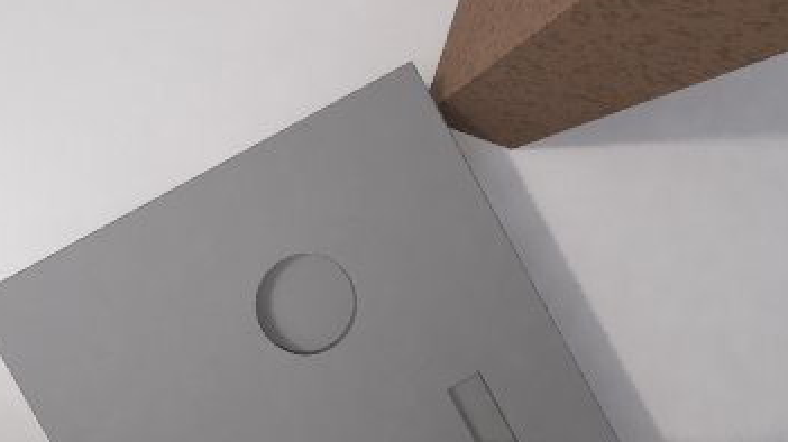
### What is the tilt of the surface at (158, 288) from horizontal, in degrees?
0

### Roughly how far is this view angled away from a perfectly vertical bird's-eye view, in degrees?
11

